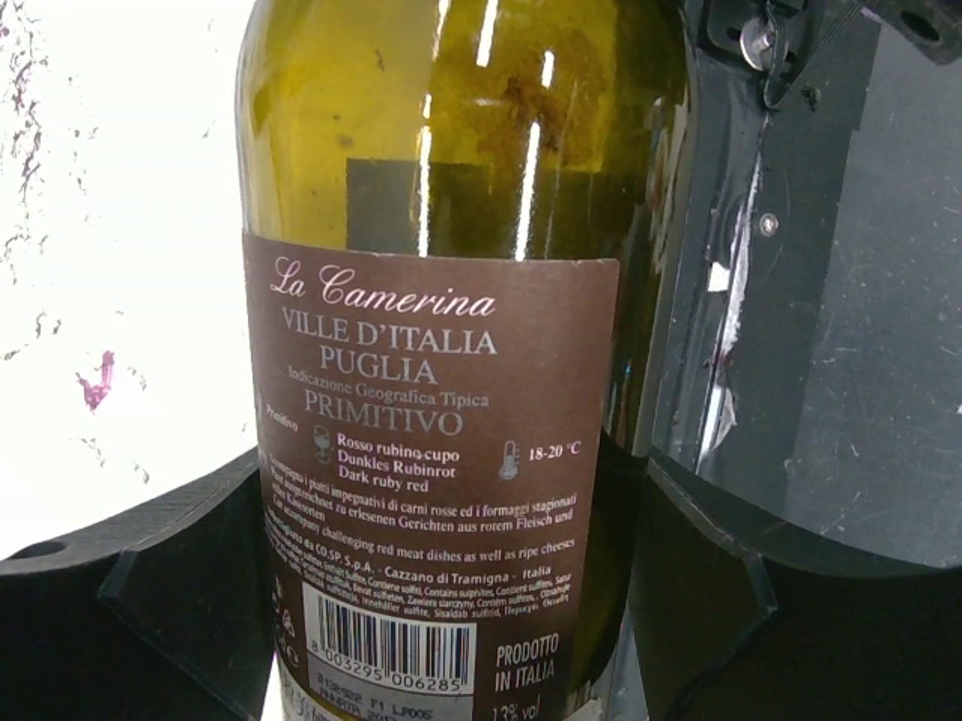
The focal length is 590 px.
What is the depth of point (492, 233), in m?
0.069
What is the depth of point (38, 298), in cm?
24.1
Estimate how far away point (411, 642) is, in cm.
8.3
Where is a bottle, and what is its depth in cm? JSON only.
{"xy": [462, 165], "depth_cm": 6.8}
